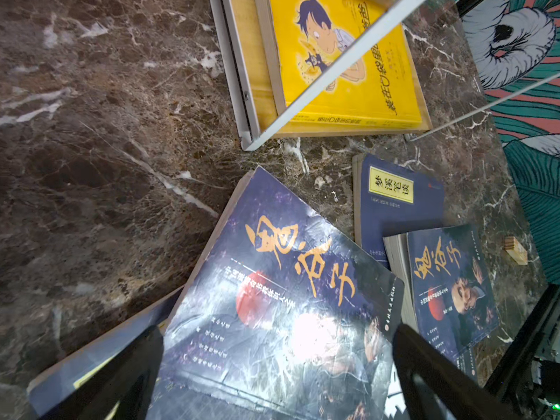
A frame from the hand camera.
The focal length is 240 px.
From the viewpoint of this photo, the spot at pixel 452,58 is 53.2 cm away.
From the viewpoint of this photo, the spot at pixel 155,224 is 18.0 cm away.
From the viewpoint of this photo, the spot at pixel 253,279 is 18.4 cm away.
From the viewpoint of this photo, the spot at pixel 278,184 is 19.2 cm away.
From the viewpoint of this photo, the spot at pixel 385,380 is 23.7 cm away.
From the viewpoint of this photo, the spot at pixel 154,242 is 17.8 cm away.
